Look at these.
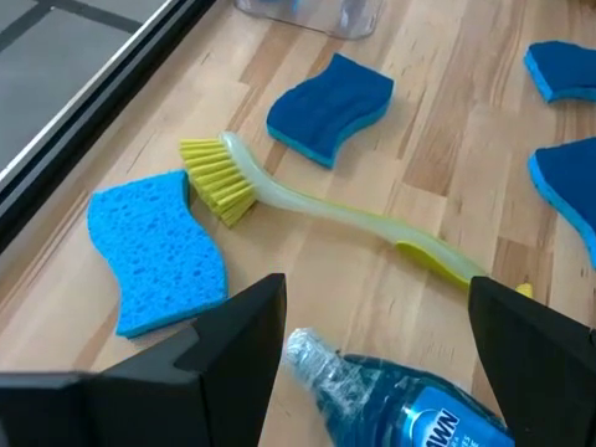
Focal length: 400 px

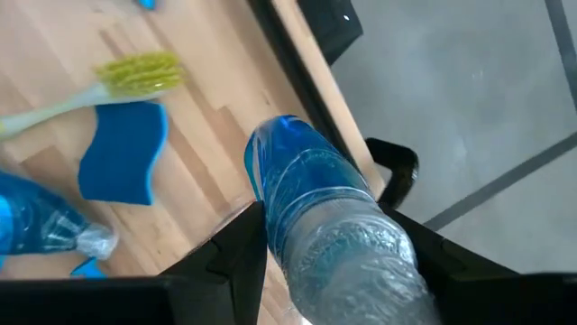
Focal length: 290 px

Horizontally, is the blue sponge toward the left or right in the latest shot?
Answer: Left.
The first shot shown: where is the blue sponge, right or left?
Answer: Left.
